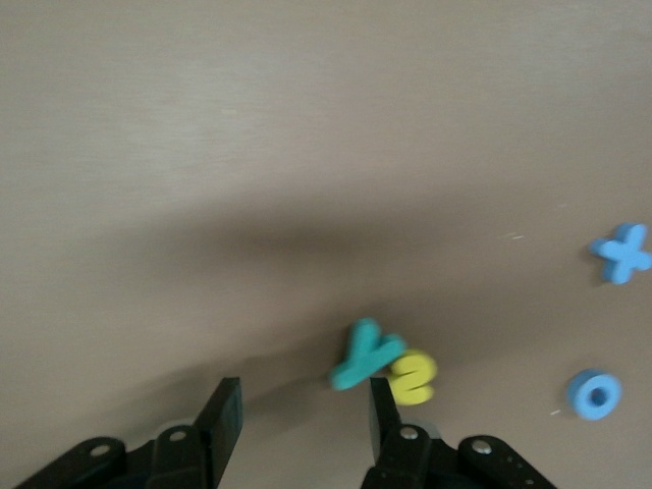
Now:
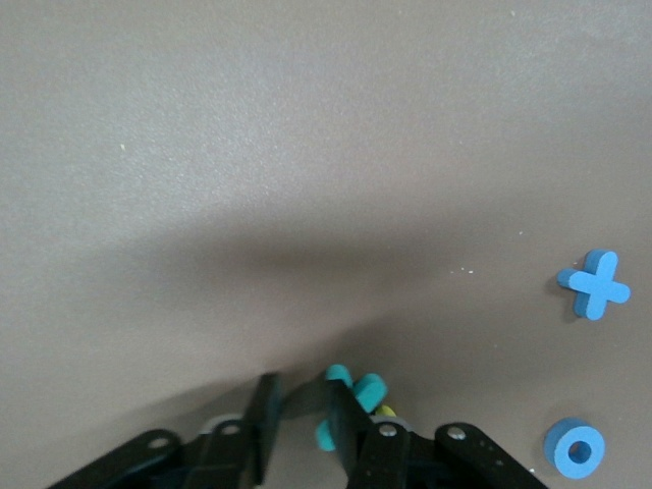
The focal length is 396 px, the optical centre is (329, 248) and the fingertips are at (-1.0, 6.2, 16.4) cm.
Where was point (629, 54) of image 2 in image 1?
out of view
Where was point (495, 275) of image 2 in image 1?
[526, 245]
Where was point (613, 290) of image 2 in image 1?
[639, 259]
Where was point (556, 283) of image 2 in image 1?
[587, 252]
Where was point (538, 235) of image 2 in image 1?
[571, 209]
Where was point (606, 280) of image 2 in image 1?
[634, 250]
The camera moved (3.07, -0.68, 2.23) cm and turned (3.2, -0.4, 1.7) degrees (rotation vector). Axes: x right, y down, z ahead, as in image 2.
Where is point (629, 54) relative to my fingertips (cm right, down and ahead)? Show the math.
Match in image 1: out of view, so can't triangulate
Estimated depth ≈ 16.3 cm
Right of the camera ≈ 12.5 cm
Down from the camera ≈ -8.1 cm
Offset = (right, down, depth) - fingertips = (12.5, -8.1, 16.3) - (-1.0, 6.2, 16.4) = (13.5, -14.3, -0.1) cm
Would the fingertips close on that exact spot? no
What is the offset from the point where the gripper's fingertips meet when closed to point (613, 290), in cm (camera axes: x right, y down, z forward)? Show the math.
Match in image 1: (639, 259)
Lens distortion: small
With the camera's turn undone = (639, 259) rotated by (-3.2, 0.4, -1.7) degrees = (645, 272)
Disparity in x = 645 - 613 = 32 px
Pixels from centre = 645 - 329 = 316 px
Depth = (focal length · move right - pixels from centre · move ahead) / disparity = (396 · 3.07 - 316 · 2.23) / 32 = (1215.72 - 704.68) / 32 = 511.04 / 32 = 16.0 cm
Right of the camera ≈ 11.6 cm
Down from the camera ≈ 1.7 cm
Offset = (right, down, depth) - fingertips = (11.6, 1.7, 16.0) - (-1.0, 6.2, 16.4) = (12.6, -4.5, -0.4) cm
Would the fingertips close on that exact spot? no
